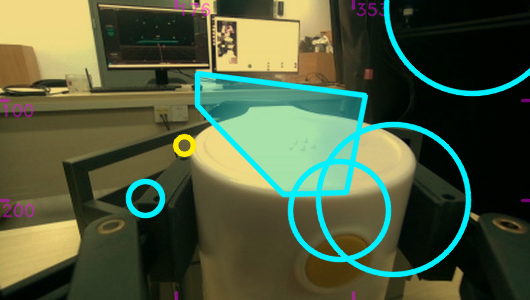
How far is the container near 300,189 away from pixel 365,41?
1.585 m
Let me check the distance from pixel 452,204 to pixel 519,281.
0.021 m
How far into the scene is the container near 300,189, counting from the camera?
0.058 m
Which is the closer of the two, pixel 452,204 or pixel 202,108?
Pixel 452,204
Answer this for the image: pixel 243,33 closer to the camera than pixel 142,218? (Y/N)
N
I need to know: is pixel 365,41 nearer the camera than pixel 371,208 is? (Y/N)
N
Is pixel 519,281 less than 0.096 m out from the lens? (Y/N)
Y
